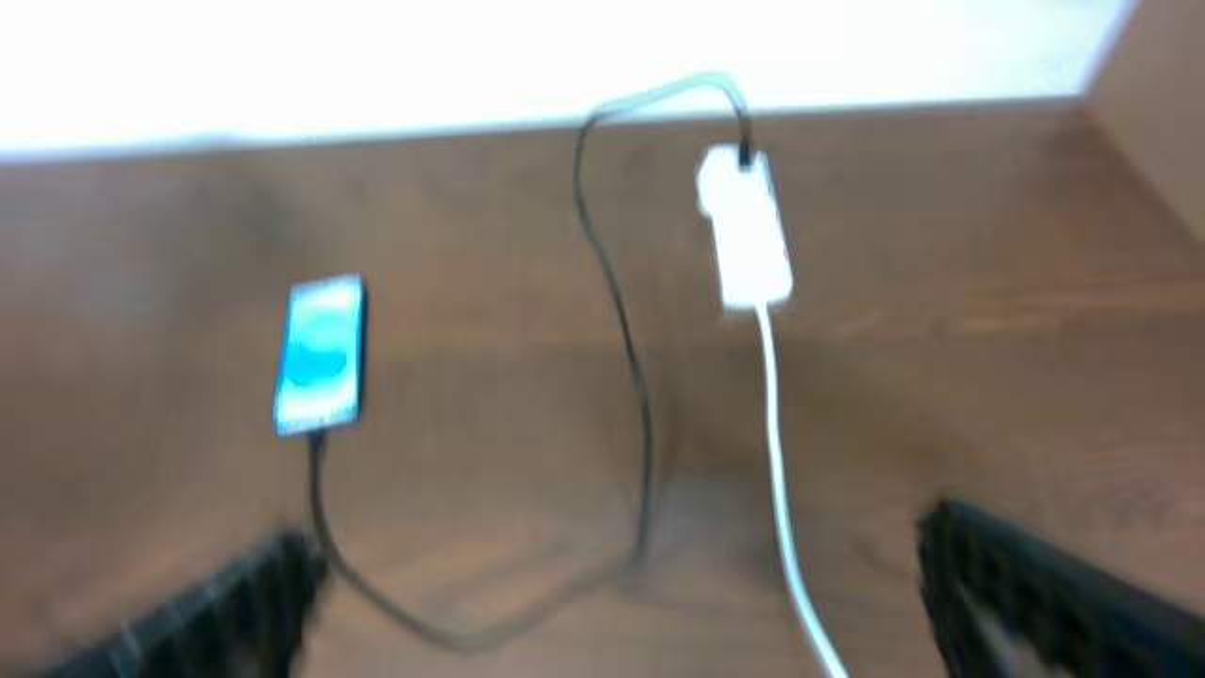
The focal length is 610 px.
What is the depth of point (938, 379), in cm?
51.2
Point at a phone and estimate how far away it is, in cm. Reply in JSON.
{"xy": [324, 328], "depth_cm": 58.3}
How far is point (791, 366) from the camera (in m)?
0.53
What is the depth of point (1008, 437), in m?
0.48
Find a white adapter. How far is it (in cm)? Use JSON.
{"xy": [739, 204], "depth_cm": 60.9}
